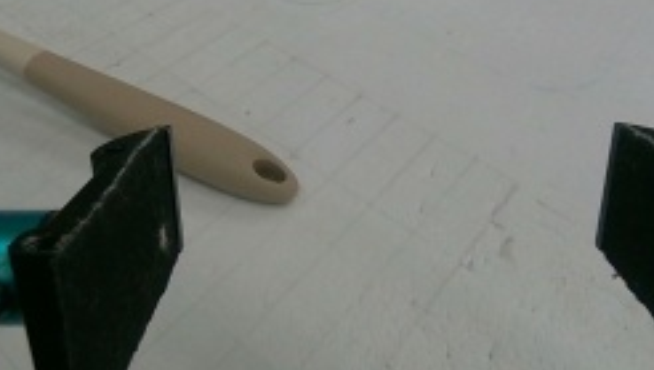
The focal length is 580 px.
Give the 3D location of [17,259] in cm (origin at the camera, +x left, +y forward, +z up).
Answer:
(3.4, 6.4, -0.8)

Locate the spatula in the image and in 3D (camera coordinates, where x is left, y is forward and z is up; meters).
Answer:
(99, 99), at (0.088, 0.221, 0.033)

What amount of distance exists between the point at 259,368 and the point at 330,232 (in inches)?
2.15

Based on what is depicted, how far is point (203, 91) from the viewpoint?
25.4 cm

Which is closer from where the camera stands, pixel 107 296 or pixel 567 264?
pixel 107 296

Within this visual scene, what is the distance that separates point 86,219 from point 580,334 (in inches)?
6.76

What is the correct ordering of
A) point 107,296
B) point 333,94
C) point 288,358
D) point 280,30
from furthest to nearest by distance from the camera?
point 280,30
point 333,94
point 288,358
point 107,296

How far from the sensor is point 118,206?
79 mm

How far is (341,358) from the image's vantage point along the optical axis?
0.600 ft

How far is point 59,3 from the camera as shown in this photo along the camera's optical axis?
29.0 centimetres

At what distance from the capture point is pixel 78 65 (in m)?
0.227

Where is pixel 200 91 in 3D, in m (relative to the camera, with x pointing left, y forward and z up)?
(0.056, 0.254, 0.042)

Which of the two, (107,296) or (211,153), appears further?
(211,153)

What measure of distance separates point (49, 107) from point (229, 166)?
0.300 ft

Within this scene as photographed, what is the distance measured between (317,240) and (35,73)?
0.130 m

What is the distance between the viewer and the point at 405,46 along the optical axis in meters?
0.284

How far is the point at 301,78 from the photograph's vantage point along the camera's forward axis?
0.265 m

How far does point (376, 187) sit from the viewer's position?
0.226 meters
